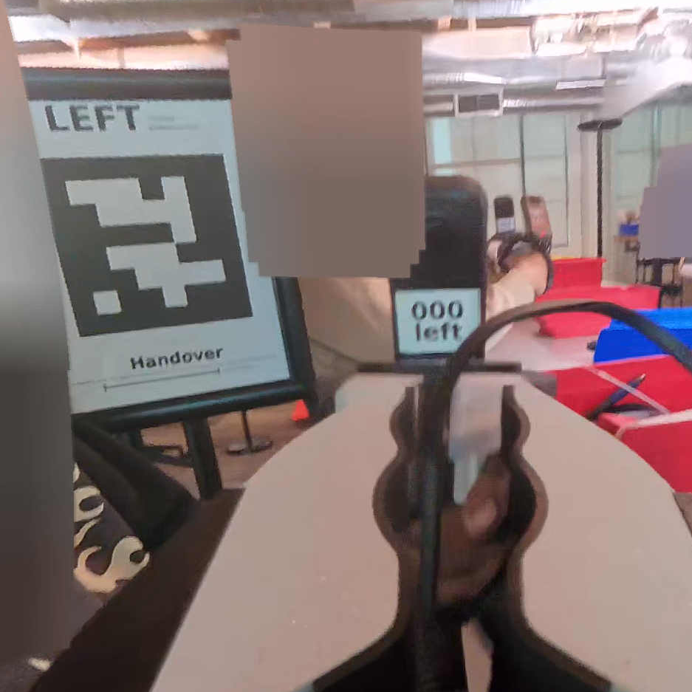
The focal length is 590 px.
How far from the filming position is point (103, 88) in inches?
23.42

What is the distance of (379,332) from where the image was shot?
39.02 inches

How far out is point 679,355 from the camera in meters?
0.17

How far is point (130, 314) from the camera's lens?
60.8cm
